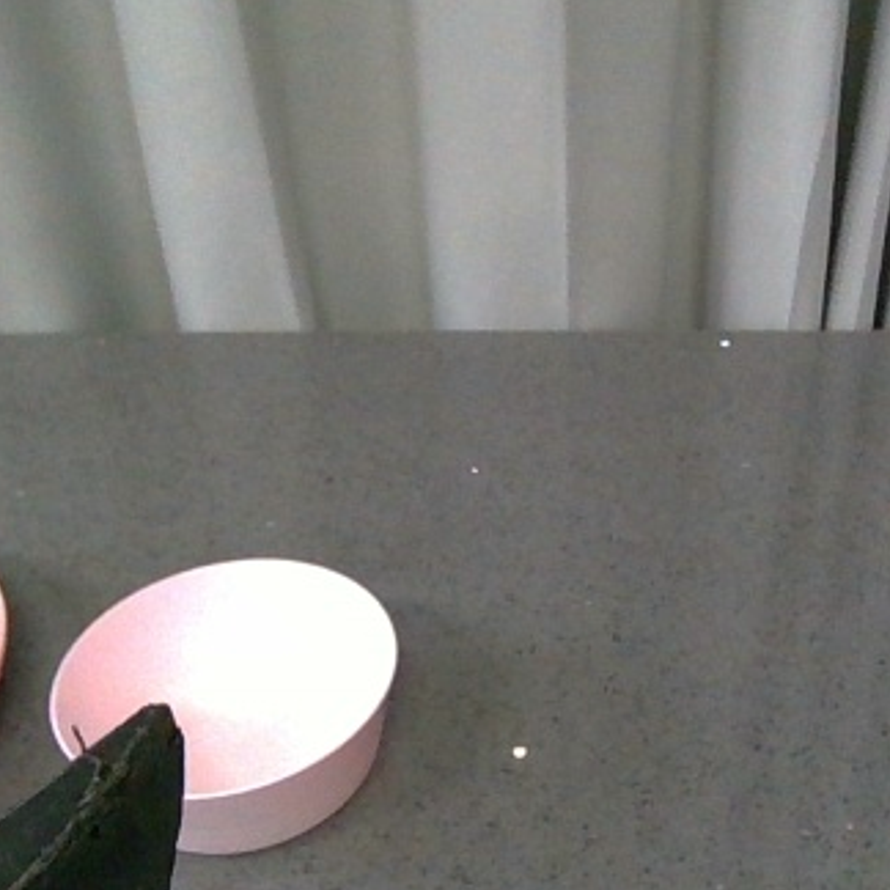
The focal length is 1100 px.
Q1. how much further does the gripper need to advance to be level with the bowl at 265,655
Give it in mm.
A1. 276 millimetres

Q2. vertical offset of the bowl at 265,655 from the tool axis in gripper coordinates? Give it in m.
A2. down: 0.211 metres

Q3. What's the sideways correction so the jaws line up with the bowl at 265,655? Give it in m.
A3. left: 0.123 metres

